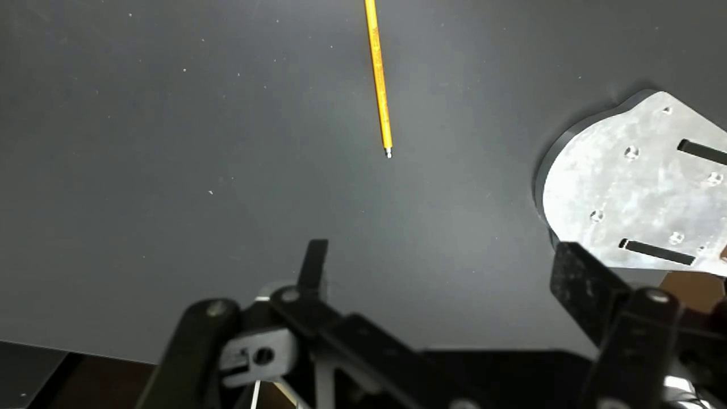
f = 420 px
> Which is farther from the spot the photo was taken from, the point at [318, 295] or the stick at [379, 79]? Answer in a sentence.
Between the point at [318, 295] and the stick at [379, 79], the more distant from the lens is the stick at [379, 79].
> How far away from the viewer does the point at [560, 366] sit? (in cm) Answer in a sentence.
The camera sees the point at [560, 366] at a depth of 9.0 cm.
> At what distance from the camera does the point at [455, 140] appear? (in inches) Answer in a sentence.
The z-distance from the camera to the point at [455, 140] is 16.4 in.
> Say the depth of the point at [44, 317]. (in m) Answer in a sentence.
The point at [44, 317] has a depth from the camera of 0.458 m.
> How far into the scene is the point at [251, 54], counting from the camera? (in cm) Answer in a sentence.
The point at [251, 54] has a depth from the camera of 36.5 cm.
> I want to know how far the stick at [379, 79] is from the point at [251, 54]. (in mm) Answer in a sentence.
A straight line from the stick at [379, 79] to the point at [251, 54] would be 115 mm long.
